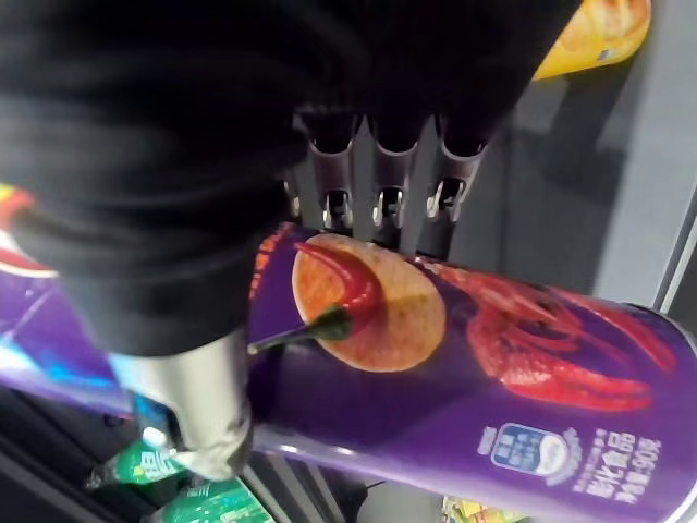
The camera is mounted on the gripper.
Guess how far the spot at pixel (332, 404) is from the lens. (in centimeters) Number only.

9.1

Which is nearest the camera out of the spot at pixel (209, 350) and the spot at pixel (674, 484)?

spot at pixel (209, 350)

Tell me how far into the scene the spot at pixel (437, 266) sits, measured from the camera. (in centimeters) Number only.

11.0

Guess how far the spot at pixel (630, 469) is from the lens. (in centimeters) Number only.

8.8

